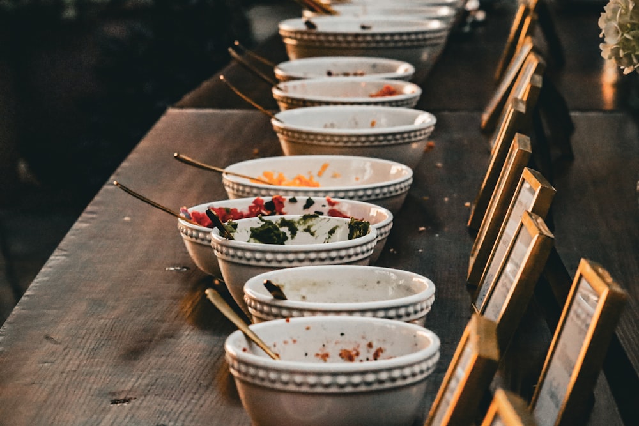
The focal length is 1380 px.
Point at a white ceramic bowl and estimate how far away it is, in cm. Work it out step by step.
Position in the image: (289, 207)
Edges: (179, 232), (388, 211)
Span in pixels = sqrt((388 - 179)^2 + (232 - 211)^2) = 210 px
Physical span: about 18.4 cm
Depth = focal length * physical span / span in pixels = 1380 * 18.4 / 210 = 120.9 cm
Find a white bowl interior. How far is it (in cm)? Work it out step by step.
Position in the image: (336, 342)
Edges: (225, 345), (438, 342)
Span in pixels = sqrt((438 - 225)^2 + (345 - 342)^2) = 213 px
Physical span: about 14.6 cm
Depth = focal length * physical span / span in pixels = 1380 * 14.6 / 213 = 94.6 cm
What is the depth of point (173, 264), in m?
1.237
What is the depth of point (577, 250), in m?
1.258
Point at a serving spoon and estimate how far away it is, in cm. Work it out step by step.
Position in the image: (214, 168)
Edges: (173, 156), (271, 183)
Span in pixels = sqrt((271 - 173)^2 + (183 - 156)^2) = 102 px
Physical span: about 9.5 cm
Depth = focal length * physical span / span in pixels = 1380 * 9.5 / 102 = 128.5 cm
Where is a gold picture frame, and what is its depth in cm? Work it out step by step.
Position in the image: (500, 200)
Edges: (469, 283), (525, 135)
Span in pixels = sqrt((525 - 469)^2 + (283 - 135)^2) = 158 px
Physical span: about 13.4 cm
Depth = focal length * physical span / span in pixels = 1380 * 13.4 / 158 = 117.0 cm
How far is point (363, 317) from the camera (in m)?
0.954
